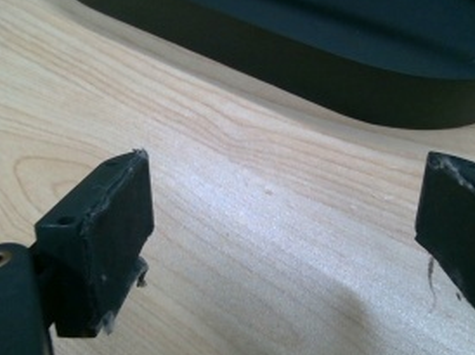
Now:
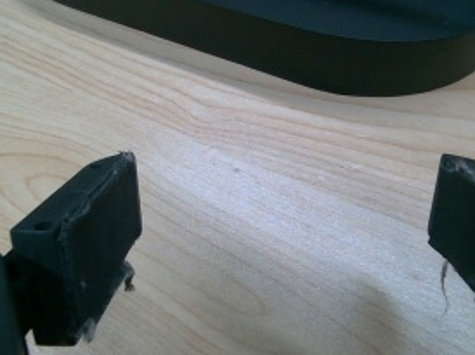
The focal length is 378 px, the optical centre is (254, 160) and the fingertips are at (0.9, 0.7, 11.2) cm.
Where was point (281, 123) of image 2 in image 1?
[314, 148]
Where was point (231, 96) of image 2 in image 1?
[263, 116]
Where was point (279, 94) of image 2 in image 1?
[312, 118]
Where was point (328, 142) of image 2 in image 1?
[360, 171]
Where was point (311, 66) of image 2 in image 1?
[346, 94]
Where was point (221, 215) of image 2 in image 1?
[252, 237]
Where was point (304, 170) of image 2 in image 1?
[336, 197]
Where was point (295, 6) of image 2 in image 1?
[325, 31]
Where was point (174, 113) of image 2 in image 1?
[206, 129]
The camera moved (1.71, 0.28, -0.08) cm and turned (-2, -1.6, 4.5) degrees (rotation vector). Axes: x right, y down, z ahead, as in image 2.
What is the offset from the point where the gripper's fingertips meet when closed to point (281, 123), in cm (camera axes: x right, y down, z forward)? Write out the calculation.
Match in image 1: (314, 148)
Lens distortion: small
Without the rotation = (314, 148) rotated by (2, 1.6, -4.5) degrees = (323, 130)
Shift in x = 323 - 281 = 42 px
Pixels from centre = 323 - 254 = 69 px
Depth = (focal length * move right - pixels from centre * move ahead) / shift = (378 * 1.71 - 69 * (-0.08)) / 42 = (646.38 - (-5.52)) / 42 = 651.9 / 42 = 15.5 cm
Right of the camera = (x - centre x) * depth / focal length = (281 - 254) * 15.5 / 378 = 1.1 cm
Down from the camera = (y - centre y) * depth / focal length = (123 - 160) * 15.5 / 378 = -1.5 cm
Offset = (right, down, depth) - fingertips = (1.1, -1.5, 15.5) - (0.9, 0.7, 11.2) = (0.2, -2.2, 4.3) cm
If I closed now, would that point be between the fingertips? no
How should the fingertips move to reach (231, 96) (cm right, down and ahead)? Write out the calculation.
Match in image 1: (263, 116)
Lens distortion: small
Without the rotation = (263, 116) rotated by (2, 1.6, -4.5) degrees = (270, 102)
Shift in x = 270 - 231 = 39 px
Pixels from centre = 270 - 254 = 16 px
Depth = (focal length * move right - pixels from centre * move ahead) / shift = (378 * 1.71 - 16 * (-0.08)) / 39 = (646.38 - (-1.28)) / 39 = 647.66 / 39 = 16.6 cm
Right of the camera = (x - centre x) * depth / focal length = (231 - 254) * 16.6 / 378 = -1.0 cm
Down from the camera = (y - centre y) * depth / focal length = (96 - 160) * 16.6 / 378 = -2.8 cm
Offset = (right, down, depth) - fingertips = (-1.0, -2.8, 16.6) - (0.9, 0.7, 11.2) = (-1.9, -3.5, 5.4) cm
If I closed now, would that point be between the fingertips? no
